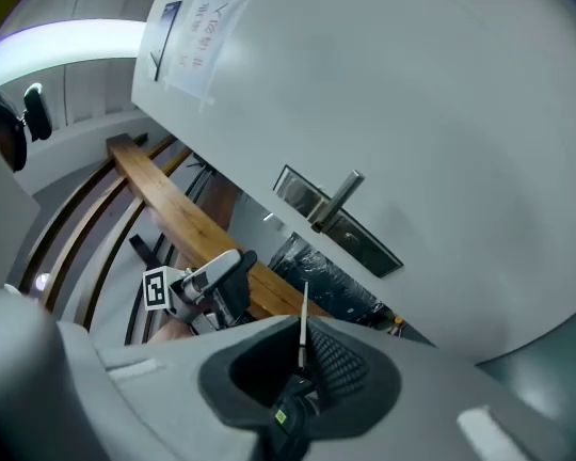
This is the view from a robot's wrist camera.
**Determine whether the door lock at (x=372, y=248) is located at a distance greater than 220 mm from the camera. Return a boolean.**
true

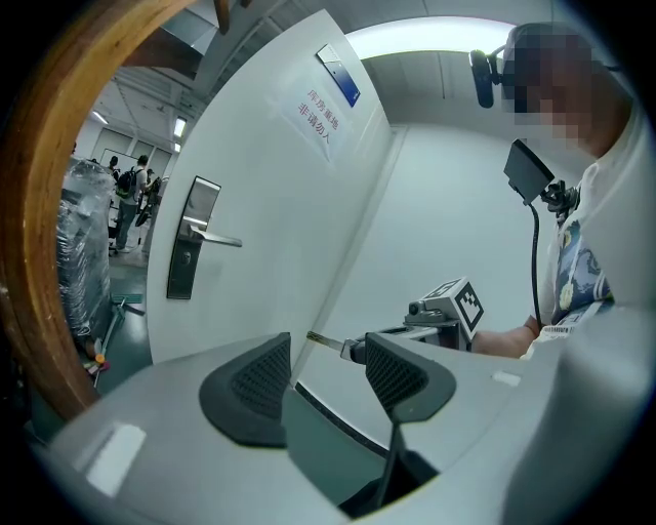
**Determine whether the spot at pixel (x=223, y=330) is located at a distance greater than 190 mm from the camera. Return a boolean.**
true

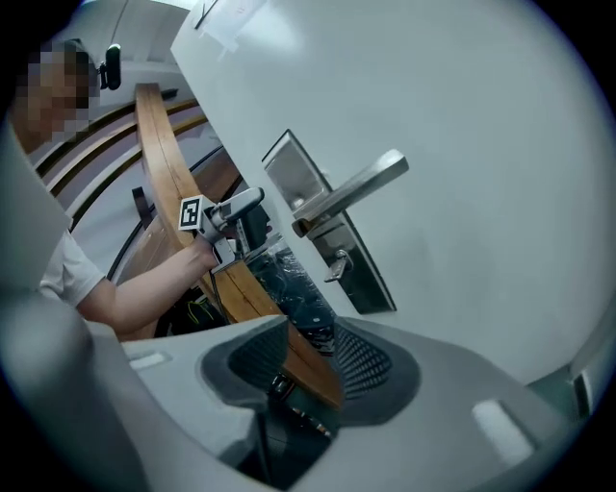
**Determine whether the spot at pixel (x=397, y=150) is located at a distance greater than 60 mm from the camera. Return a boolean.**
true

